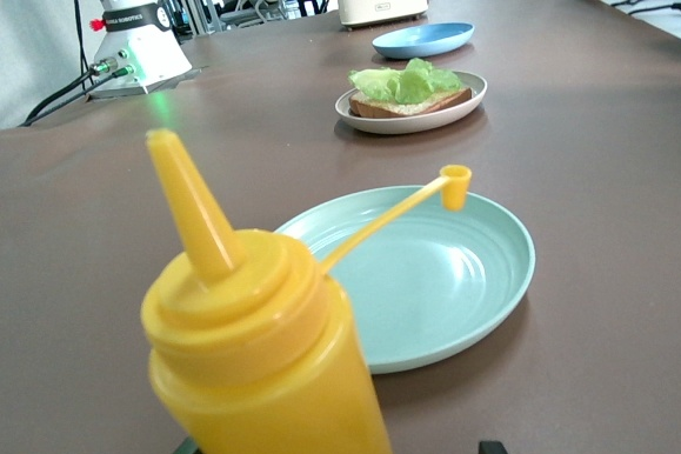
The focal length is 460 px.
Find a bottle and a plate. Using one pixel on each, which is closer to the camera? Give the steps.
Bottle: at (260, 371), depth: about 8.5 cm
Plate: at (432, 282), depth: about 31.3 cm
Compare the depths: 8.5 < 31.3
Closer: bottle
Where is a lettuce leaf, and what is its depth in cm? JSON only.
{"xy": [412, 85], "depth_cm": 57.3}
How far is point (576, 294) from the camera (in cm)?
29.0
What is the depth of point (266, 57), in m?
1.06
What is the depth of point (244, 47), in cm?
121.1
